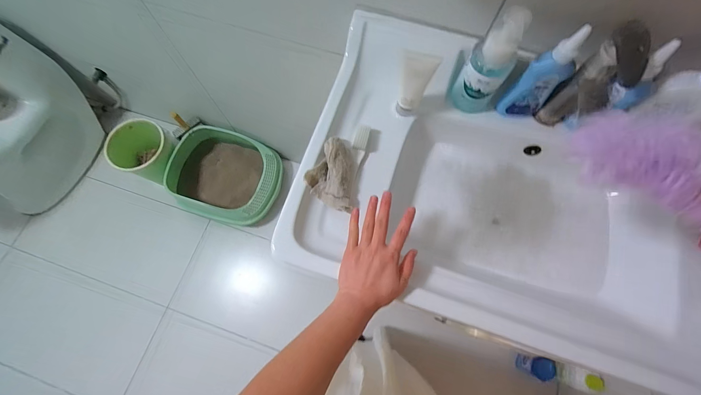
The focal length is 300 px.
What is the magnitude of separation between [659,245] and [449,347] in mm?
871

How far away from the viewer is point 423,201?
23.49 inches

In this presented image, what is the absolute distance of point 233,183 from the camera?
1.376m

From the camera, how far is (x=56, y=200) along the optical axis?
1.259m

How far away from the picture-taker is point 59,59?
114.9 cm

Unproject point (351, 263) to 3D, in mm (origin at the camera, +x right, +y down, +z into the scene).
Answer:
(1, 97, 435)

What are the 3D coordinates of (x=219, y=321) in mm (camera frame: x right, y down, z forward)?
(-606, 571, 1367)

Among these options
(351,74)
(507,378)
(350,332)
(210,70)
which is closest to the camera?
(350,332)

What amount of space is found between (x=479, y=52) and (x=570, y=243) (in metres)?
0.400

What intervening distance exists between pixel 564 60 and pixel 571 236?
326mm

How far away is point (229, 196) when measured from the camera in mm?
1375

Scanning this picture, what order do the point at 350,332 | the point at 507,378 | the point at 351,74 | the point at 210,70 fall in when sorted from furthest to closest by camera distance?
1. the point at 507,378
2. the point at 210,70
3. the point at 351,74
4. the point at 350,332

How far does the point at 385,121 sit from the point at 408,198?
0.155m

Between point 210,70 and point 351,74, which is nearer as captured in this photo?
point 351,74

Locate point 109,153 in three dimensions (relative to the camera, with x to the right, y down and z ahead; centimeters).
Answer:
(-91.8, -16.6, 112.9)

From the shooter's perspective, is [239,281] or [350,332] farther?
[239,281]

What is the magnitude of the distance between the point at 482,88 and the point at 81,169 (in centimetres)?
158.0

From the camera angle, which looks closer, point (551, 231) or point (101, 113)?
point (551, 231)

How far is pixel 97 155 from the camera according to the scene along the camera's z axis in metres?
1.317

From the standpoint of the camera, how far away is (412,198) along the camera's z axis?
59.2 centimetres

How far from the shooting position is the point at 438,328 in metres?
1.208

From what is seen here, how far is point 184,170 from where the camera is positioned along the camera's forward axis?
1243mm

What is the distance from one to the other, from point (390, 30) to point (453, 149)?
0.266 metres
